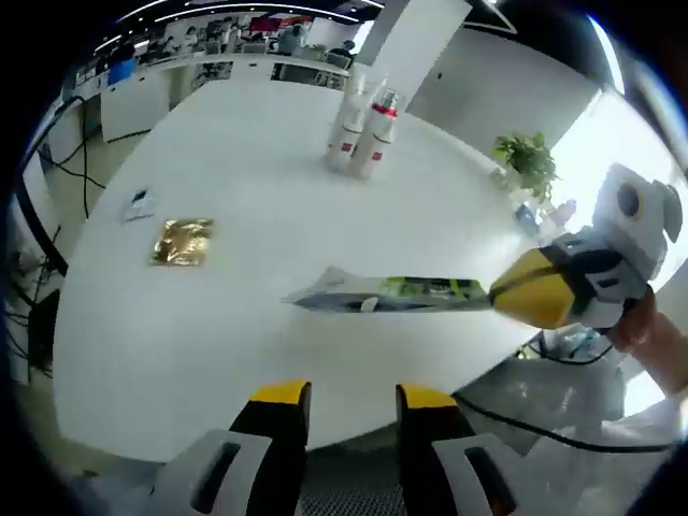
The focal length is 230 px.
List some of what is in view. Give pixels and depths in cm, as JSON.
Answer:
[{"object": "big white bench", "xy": [269, 215], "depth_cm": 24.6}, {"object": "potted plant", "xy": [527, 162], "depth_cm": 71.0}]

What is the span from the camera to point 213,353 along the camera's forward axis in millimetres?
152

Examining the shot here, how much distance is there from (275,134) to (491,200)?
0.69 m

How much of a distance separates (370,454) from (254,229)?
25.1 centimetres

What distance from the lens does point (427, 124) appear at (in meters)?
0.97

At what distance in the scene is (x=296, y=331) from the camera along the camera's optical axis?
0.627ft

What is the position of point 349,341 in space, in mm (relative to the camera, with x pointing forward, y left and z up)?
(206, 4, -56)

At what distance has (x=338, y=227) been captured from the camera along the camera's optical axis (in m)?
0.28

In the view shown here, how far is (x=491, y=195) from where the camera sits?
0.69 meters

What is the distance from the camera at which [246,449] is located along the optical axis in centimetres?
4.9

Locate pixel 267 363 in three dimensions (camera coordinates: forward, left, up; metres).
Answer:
(0.167, 0.071, -0.067)

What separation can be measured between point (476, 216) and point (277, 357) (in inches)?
20.87

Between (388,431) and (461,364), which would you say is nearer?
(388,431)

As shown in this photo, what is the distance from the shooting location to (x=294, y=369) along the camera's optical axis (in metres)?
0.17

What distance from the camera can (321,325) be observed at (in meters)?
0.20

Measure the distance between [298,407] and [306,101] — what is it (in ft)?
2.55

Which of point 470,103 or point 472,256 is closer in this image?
point 472,256

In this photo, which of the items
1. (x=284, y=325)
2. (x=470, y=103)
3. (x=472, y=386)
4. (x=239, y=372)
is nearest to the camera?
(x=239, y=372)
